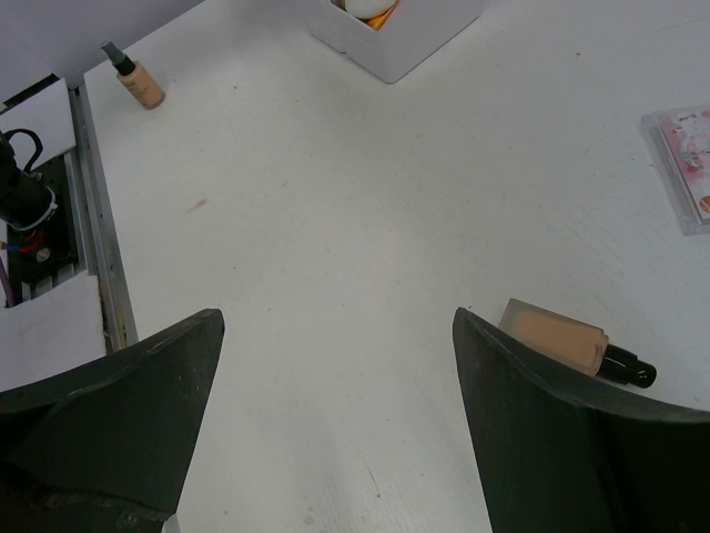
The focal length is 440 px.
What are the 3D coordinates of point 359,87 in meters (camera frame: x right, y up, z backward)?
(0.005, 0.217, -0.507)

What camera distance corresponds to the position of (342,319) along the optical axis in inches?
14.99

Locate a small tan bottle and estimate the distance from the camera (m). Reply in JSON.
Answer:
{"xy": [139, 80], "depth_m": 0.570}

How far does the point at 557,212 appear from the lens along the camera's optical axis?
36.9 centimetres

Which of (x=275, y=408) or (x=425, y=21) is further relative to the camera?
(x=425, y=21)

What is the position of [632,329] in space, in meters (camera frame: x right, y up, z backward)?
(0.202, -0.041, -0.313)

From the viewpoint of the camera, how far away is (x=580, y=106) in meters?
0.411

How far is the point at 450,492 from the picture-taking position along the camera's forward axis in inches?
11.76

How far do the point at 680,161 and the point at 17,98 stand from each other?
927 mm

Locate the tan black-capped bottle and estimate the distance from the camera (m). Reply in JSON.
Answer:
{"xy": [560, 339], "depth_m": 0.295}

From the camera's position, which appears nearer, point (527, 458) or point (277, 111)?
point (527, 458)

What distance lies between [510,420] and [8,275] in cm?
62.1

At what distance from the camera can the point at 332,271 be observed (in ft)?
1.330

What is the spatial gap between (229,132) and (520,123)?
0.338m

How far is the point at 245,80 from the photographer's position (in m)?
0.574

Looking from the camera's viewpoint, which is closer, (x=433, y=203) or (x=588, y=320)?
(x=588, y=320)

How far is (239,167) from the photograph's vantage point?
1.648 ft

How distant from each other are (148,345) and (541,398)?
90 millimetres

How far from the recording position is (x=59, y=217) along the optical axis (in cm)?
54.6
